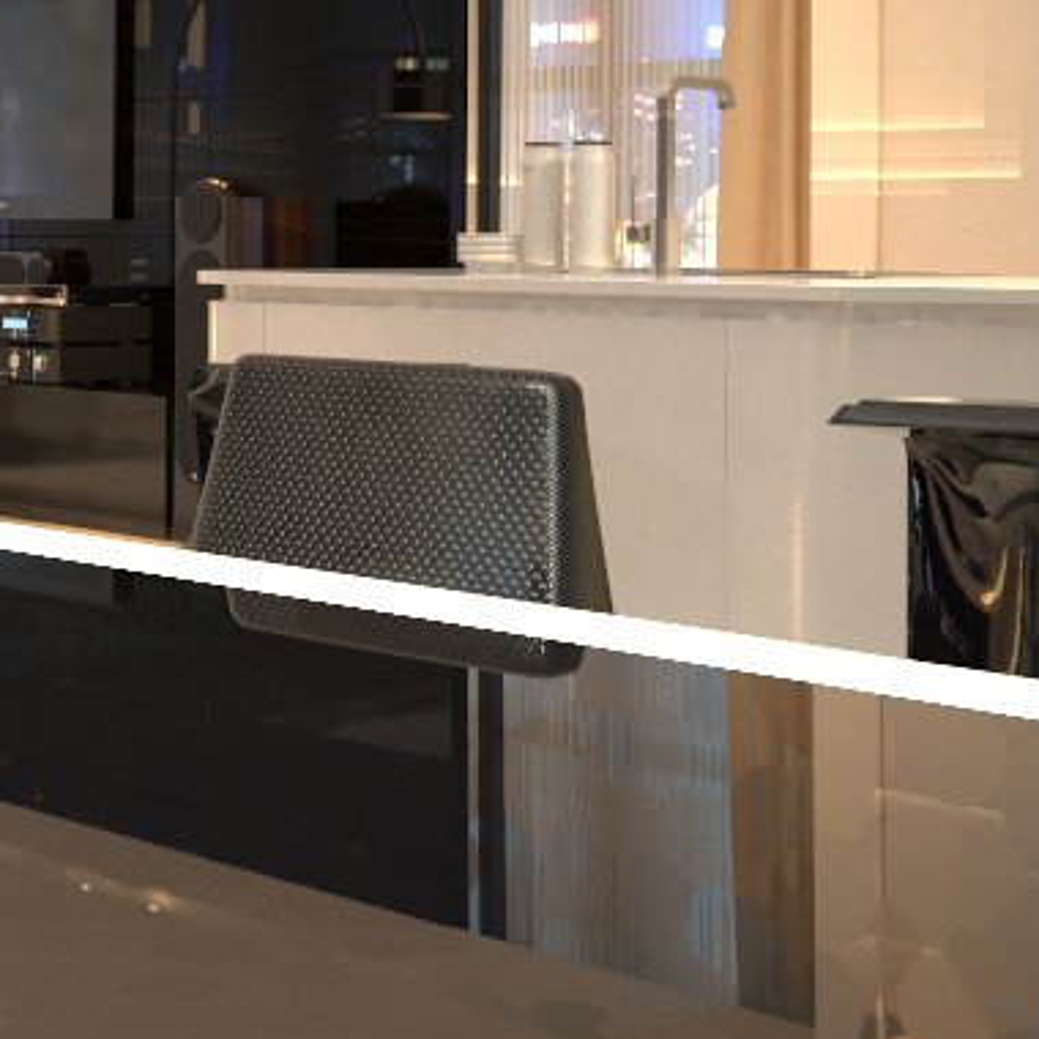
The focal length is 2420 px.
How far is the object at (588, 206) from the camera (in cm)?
384.6
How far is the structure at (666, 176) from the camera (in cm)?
381.5
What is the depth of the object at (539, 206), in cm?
392.2
